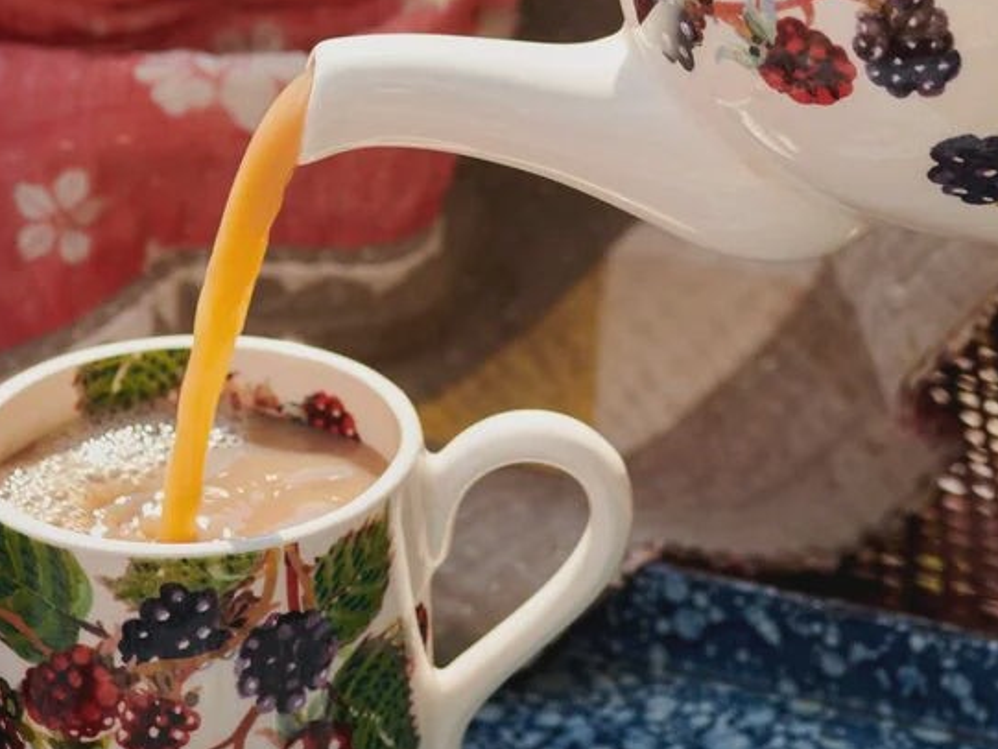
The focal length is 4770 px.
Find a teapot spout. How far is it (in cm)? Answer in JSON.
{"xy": [561, 133], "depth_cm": 83.3}
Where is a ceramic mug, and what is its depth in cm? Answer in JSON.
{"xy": [229, 701], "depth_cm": 83.3}
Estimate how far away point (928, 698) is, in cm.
97.1
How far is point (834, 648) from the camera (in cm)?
98.0
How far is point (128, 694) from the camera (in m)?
0.829
